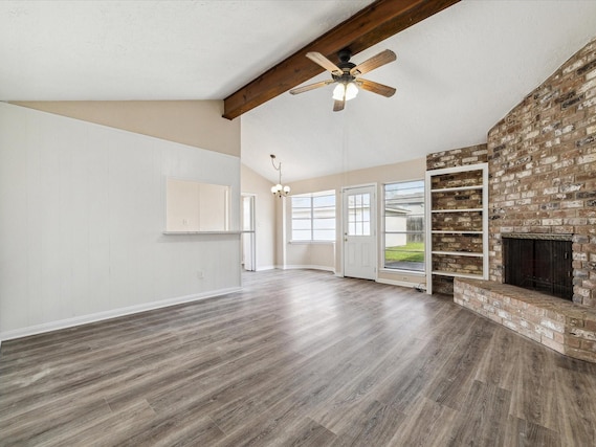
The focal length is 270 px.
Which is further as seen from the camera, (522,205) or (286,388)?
(522,205)

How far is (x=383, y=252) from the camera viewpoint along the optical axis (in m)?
5.74

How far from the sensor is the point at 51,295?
127 inches

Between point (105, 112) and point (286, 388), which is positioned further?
point (105, 112)

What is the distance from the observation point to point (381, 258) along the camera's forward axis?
18.8 ft

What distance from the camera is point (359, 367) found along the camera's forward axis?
2267 mm

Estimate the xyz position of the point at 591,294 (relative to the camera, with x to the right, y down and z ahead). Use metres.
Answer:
(2.87, 0.70, 2.55)

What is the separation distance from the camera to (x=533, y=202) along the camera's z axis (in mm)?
3241

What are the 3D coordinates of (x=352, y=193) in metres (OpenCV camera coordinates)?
(1.28, -0.70, 6.32)

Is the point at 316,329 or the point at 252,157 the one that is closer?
the point at 316,329

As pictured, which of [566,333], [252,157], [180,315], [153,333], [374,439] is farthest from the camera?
[252,157]

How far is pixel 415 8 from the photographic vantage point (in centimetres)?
229

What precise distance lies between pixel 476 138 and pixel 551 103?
1.26 m

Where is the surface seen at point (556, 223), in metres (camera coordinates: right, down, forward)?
(2.87, 0.00, 2.91)

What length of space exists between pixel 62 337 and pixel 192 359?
162 cm

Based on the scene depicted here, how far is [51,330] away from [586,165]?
5921mm

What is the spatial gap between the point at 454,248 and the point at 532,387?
306 centimetres

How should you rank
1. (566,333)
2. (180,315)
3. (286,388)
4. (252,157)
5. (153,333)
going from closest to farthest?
(286,388) < (566,333) < (153,333) < (180,315) < (252,157)

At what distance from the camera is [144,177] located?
3.92 metres

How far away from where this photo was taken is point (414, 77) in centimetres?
343

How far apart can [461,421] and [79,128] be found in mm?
4648

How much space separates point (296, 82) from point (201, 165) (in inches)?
82.1

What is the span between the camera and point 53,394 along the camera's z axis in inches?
79.5
